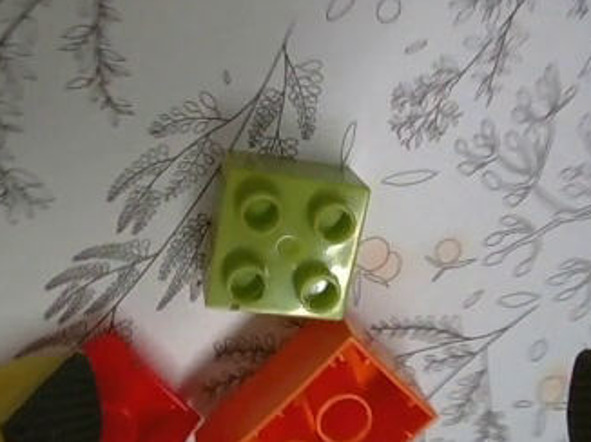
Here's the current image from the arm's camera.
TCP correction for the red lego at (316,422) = left 0.3 cm and down 5.8 cm
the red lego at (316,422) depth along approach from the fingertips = 4.5 cm
